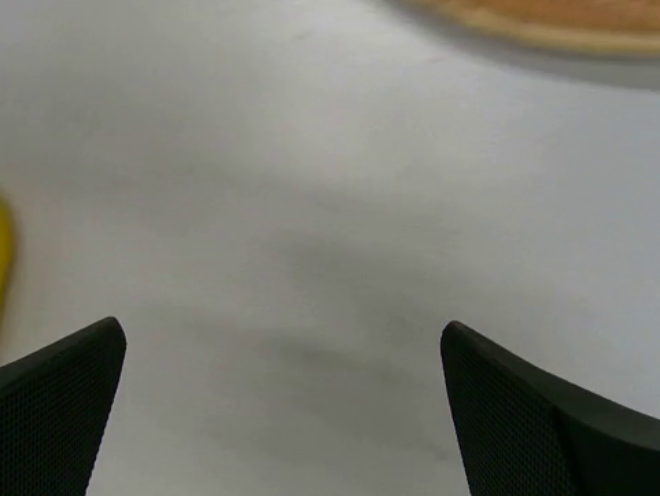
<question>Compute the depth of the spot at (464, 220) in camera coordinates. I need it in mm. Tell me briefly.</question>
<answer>Measured from the camera, the spot at (464, 220) is 251 millimeters away.</answer>
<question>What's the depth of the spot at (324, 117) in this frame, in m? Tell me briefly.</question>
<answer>The spot at (324, 117) is at a depth of 0.247 meters.</answer>
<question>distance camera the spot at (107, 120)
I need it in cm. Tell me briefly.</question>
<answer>The spot at (107, 120) is at a depth of 26.0 centimeters.</answer>
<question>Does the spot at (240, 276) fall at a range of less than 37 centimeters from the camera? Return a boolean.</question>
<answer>true</answer>
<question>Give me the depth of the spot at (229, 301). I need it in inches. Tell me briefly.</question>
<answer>In this image, the depth of the spot at (229, 301) is roughly 10.9 inches.</answer>
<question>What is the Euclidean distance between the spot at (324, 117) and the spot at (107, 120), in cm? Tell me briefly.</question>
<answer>Straight-line distance, the spot at (324, 117) to the spot at (107, 120): 10.7 centimeters.</answer>
